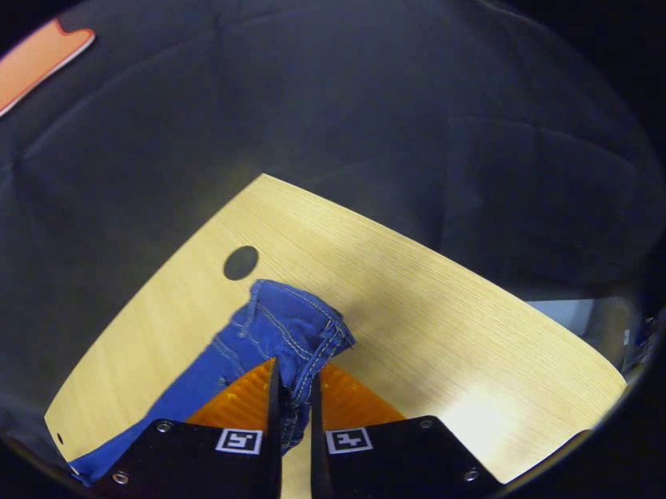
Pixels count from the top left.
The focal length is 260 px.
(1) Next, the distance between the pale wooden table @ (432, 304) and the spot at (220, 118). No need to be exact.
Solution: About 407 mm.
(2) what depth is the spot at (182, 238) at
No need to be exact.
Solution: About 383 mm.
(3) the camera and the pale wooden table @ (432, 304) more than 120 mm apart? (Y/N)
Solution: Y.
(4) Depth of the spot at (373, 231) from the viewer? No need to be exact.
Solution: About 254 mm.
